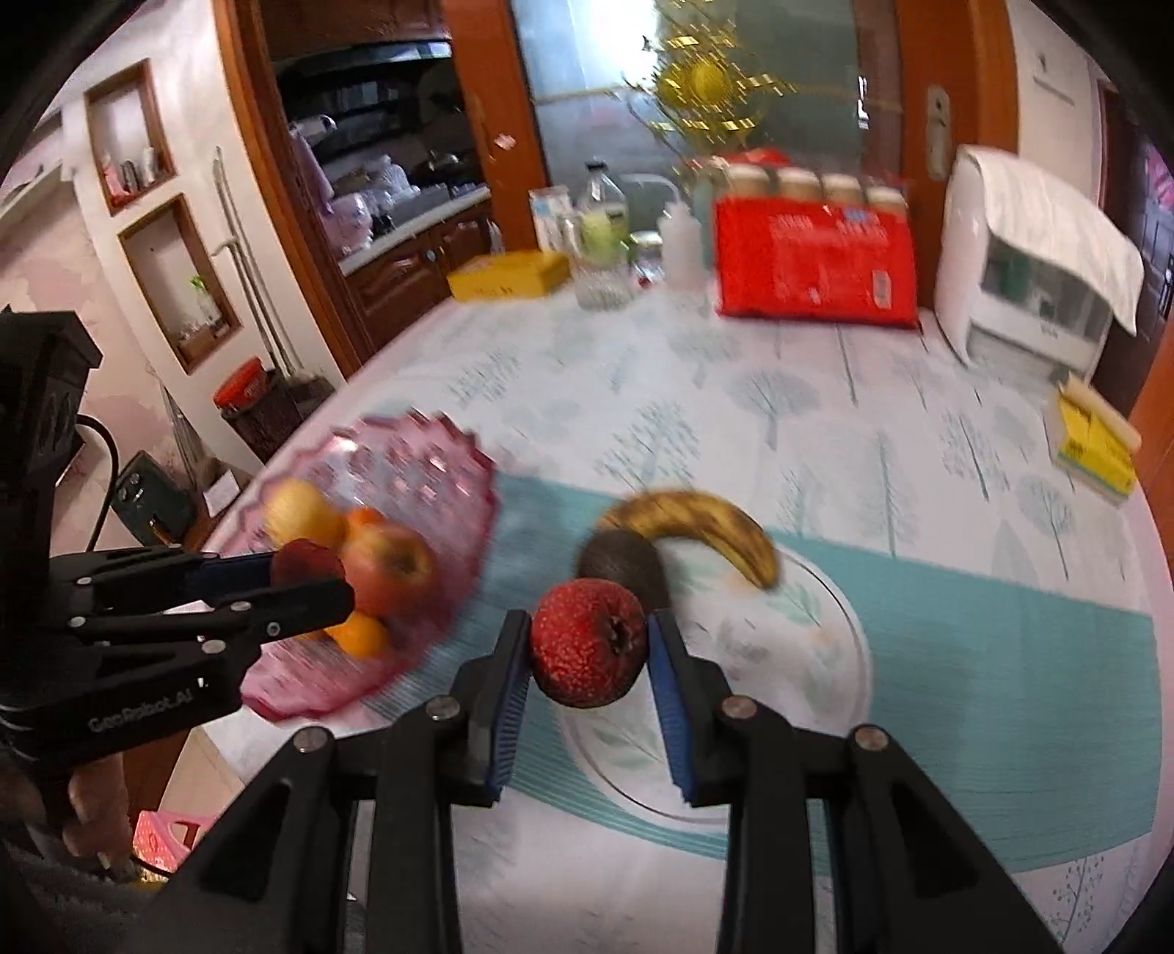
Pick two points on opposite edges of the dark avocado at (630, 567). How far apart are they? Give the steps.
True size ≈ 5.9 cm
Opposite edges: (583, 543), (669, 588)
Size in pixels = √((669 − 583)² + (588 − 543)²) = 97 px
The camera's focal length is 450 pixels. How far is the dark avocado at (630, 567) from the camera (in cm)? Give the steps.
Depth = focal length × true size / size in pixels = 450 × 5.9 / 97 = 27.4 cm
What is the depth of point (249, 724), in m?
0.260
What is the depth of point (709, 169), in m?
0.443
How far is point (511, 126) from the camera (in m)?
0.570
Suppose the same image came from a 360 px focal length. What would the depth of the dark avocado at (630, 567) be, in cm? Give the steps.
Depth = focal length × true size / size in pixels = 360 × 5.9 / 97 = 21.9 cm
